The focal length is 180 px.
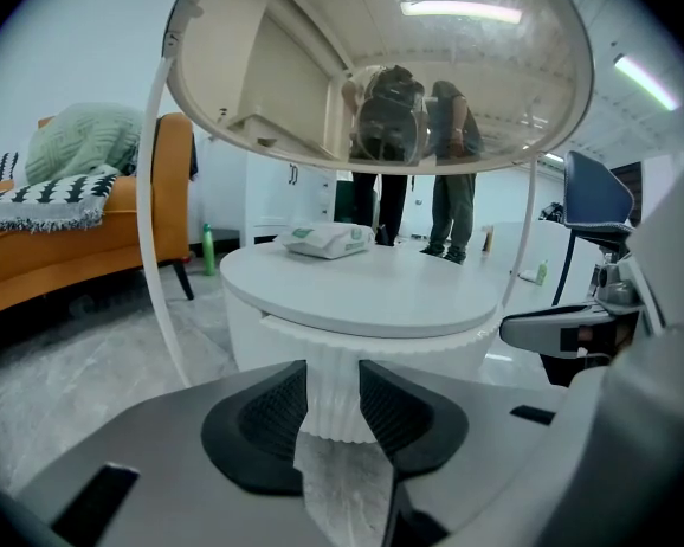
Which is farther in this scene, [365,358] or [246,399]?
[365,358]

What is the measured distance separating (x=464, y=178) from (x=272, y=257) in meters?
1.250

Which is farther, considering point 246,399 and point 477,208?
point 477,208

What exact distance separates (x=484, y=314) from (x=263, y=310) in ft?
0.595

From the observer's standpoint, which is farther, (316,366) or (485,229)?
(485,229)

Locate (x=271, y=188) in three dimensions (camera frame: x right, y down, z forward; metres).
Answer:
(-0.374, -0.456, 0.856)

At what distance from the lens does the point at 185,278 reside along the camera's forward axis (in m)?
0.436

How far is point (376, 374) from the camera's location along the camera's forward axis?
0.270 ft

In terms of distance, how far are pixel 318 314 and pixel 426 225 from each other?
17.686ft

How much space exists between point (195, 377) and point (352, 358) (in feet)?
0.998

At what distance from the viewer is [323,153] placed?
46.7cm

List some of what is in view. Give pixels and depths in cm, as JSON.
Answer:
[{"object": "drawer", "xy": [423, 345], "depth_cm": 10.6}, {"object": "coffee table", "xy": [357, 287], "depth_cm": 16.7}]

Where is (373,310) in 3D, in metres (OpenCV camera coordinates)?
(0.022, 0.026, 0.123)

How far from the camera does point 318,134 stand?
1.236 feet

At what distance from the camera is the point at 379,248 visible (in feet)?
1.449

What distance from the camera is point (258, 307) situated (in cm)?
12.6

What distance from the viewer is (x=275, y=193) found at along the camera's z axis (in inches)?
34.99

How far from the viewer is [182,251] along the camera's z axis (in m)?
0.379
